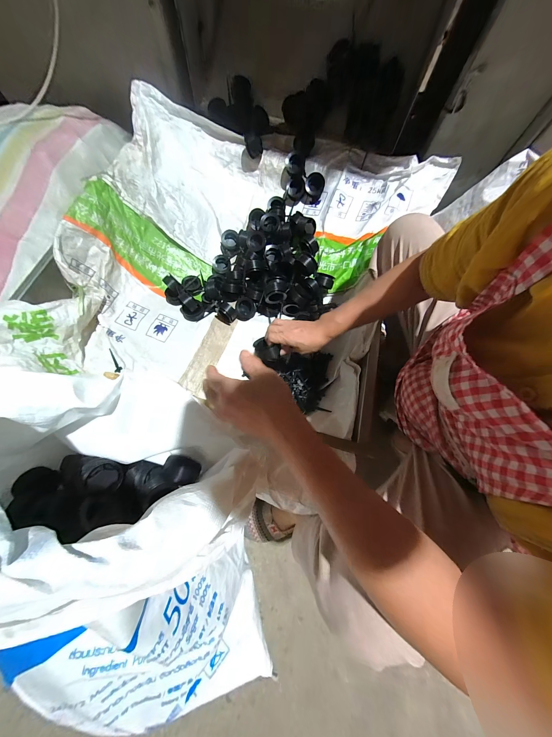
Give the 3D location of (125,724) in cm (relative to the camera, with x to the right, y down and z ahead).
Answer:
(-22.5, 53.1, 35.1)

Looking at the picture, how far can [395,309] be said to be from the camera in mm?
411

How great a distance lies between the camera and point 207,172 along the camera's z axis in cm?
74.6

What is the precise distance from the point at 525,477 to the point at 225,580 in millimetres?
465

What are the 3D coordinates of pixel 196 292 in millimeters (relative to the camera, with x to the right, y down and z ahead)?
(-253, -242, 744)

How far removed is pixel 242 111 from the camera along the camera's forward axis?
732mm

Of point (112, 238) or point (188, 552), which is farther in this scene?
point (112, 238)

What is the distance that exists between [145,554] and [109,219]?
82.0cm

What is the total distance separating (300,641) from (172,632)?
0.393 metres

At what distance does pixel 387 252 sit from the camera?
489 millimetres

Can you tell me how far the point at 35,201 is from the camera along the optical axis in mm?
643

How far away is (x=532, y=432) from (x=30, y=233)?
104.6cm

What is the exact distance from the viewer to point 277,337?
478 mm

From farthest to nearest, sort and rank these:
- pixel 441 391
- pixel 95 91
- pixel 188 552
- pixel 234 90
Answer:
pixel 95 91 > pixel 234 90 > pixel 441 391 > pixel 188 552

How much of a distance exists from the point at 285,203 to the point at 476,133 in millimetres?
568

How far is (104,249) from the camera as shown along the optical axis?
0.649 meters

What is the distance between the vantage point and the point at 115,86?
1010 millimetres

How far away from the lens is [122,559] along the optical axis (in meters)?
0.182

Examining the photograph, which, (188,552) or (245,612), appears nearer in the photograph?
(188,552)

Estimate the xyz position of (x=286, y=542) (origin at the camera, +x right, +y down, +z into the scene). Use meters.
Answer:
(0.025, 0.426, 0.577)

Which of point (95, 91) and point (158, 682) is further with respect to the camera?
point (95, 91)

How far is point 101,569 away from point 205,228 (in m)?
0.840

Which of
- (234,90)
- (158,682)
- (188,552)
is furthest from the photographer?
(234,90)
